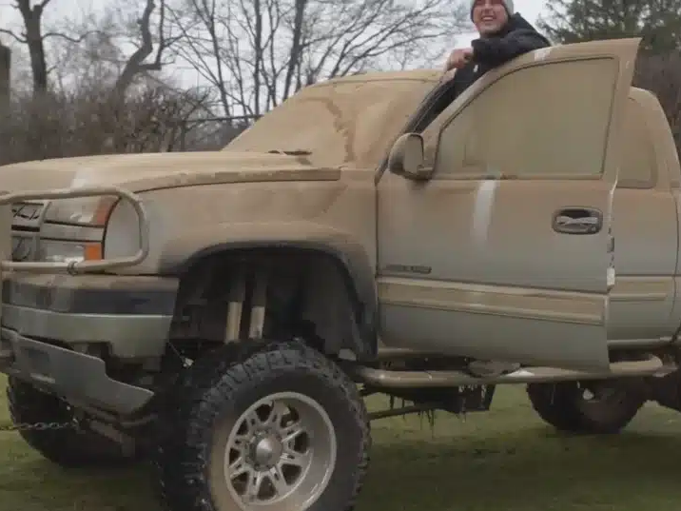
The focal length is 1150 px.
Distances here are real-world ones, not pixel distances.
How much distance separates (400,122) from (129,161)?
4.38 ft

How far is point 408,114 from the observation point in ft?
18.1

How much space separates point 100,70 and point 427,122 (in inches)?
799

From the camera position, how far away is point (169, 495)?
14.7 feet

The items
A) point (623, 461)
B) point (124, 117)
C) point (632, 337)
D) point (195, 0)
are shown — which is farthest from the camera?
point (195, 0)

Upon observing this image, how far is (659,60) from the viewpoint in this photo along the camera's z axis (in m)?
21.9

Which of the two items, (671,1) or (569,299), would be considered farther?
(671,1)

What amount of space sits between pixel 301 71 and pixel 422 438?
21.6 meters

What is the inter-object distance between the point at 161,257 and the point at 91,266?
262mm

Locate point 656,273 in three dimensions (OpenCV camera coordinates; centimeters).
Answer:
(149, 9, 537)

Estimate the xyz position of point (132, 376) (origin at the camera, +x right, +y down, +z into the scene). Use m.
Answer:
(-0.88, 0.51, 4.88)

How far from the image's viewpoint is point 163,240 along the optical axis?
443 cm

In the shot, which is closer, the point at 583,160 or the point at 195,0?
the point at 583,160

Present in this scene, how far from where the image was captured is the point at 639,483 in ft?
20.6

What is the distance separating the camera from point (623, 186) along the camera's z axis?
17.6 ft

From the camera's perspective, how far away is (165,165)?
486cm

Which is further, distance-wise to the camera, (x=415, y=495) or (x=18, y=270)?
(x=415, y=495)

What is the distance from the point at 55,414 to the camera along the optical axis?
20.0 ft

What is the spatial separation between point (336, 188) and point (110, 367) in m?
1.20

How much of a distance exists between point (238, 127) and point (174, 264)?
12862 mm

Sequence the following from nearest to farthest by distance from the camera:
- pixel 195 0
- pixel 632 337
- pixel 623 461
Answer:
pixel 632 337, pixel 623 461, pixel 195 0

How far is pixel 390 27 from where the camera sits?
2871 centimetres

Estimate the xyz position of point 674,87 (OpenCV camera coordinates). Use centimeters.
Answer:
(580, -292, 1981)
